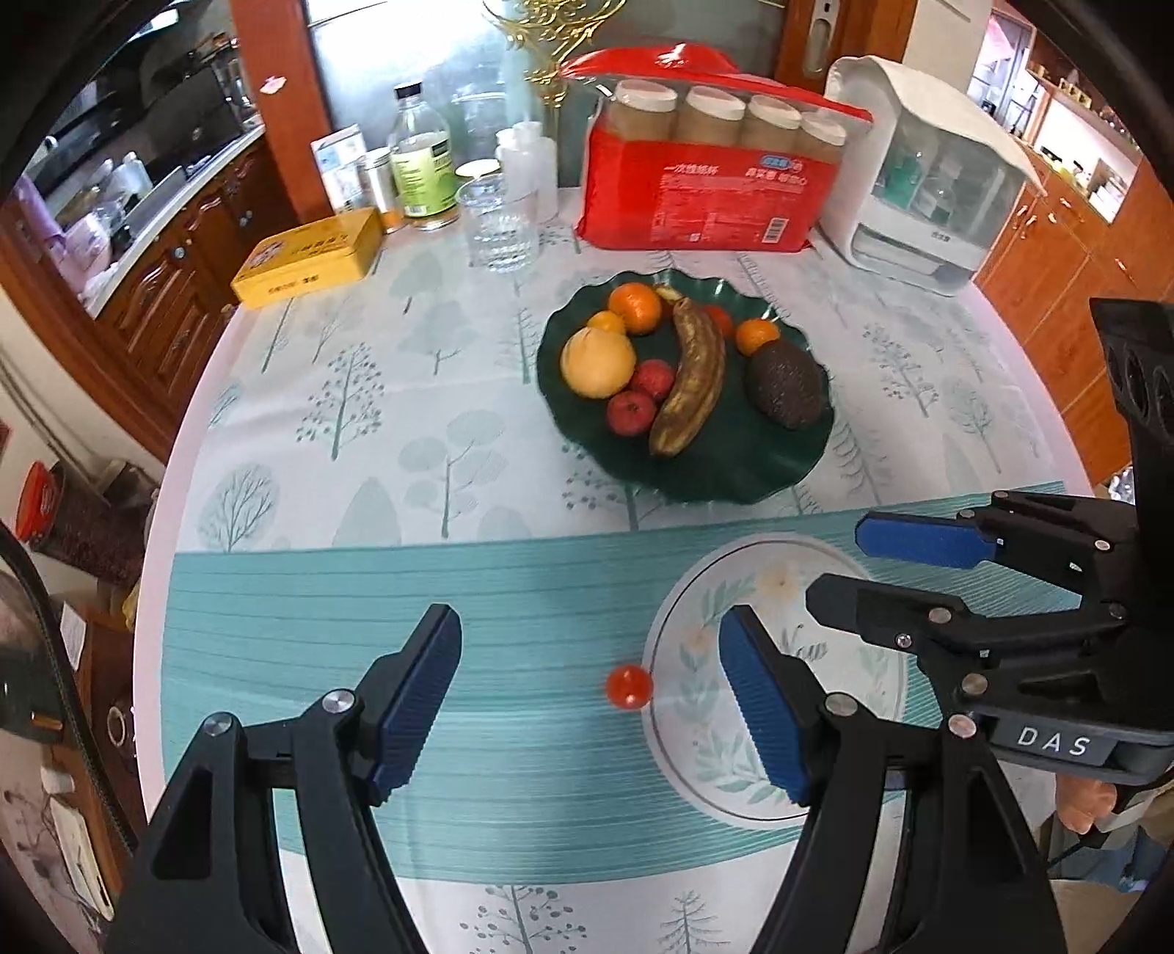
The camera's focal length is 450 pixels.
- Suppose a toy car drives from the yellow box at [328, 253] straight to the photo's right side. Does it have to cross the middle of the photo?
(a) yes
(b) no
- (a)
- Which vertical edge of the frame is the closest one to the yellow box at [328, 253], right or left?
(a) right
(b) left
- (b)
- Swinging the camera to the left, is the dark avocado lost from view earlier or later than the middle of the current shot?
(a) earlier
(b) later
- (a)
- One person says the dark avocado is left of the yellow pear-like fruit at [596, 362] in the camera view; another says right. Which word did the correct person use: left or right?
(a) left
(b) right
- (b)
